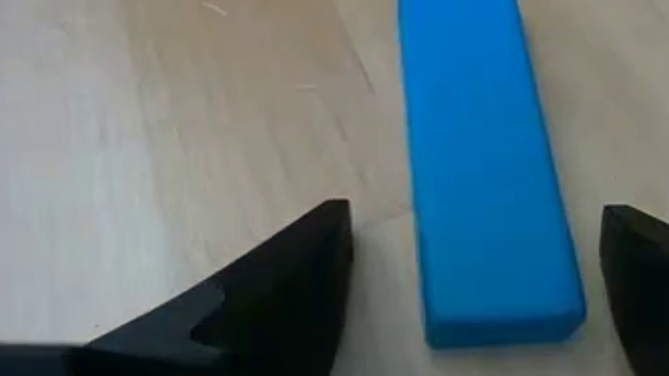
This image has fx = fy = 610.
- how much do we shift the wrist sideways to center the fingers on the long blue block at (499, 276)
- Right by 0.5 centimetres
